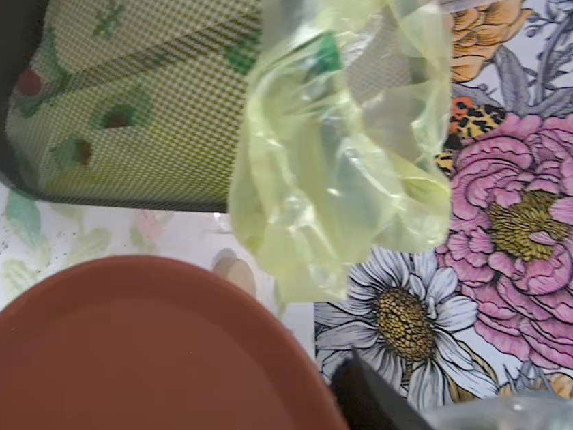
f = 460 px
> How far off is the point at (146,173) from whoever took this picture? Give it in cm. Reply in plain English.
The depth of the point at (146,173) is 24.9 cm.
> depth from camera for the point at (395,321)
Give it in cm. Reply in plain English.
From the lens, the point at (395,321) is about 88.2 cm away.
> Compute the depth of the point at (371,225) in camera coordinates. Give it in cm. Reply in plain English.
The depth of the point at (371,225) is 20.3 cm.
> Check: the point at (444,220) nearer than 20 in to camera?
yes
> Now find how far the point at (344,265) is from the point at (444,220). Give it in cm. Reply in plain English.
The vector from the point at (444,220) to the point at (344,265) has a length of 7.2 cm.
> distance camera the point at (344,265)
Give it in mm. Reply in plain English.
The point at (344,265) sits 215 mm from the camera.
